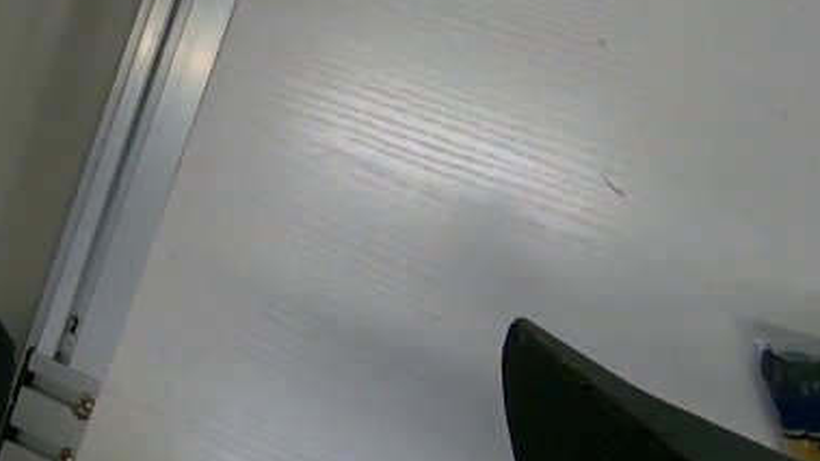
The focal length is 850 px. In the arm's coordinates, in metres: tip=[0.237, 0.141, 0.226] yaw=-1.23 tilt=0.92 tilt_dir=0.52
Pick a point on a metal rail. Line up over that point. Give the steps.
Metal rail: at (180, 74)
Spot straight below the gripper: (390, 282)
Gap right in the image: about -0.096 m
Gap up in the image: about 0.092 m
Image right, in the arm's axes = (cos(yaw), sin(yaw)) = (cos(-1.23), sin(-1.23)) = (0.334, -0.942)
Image up, in the arm's axes = (-sin(yaw), cos(yaw)) = (0.942, 0.334)
Move = gap right * image right + gap up * image up = -0.096 * (0.334, -0.942) + 0.092 * (0.942, 0.334) = (0.055, 0.121) m
Target = tip + move = (0.237, 0.141) + (0.055, 0.121) = (0.292, 0.262) m
Length of the move = sqrt(0.055^2 + 0.121^2) = 0.133 m
Already lined up (within 0.02 m)? 0.133 >= 0.02, so no
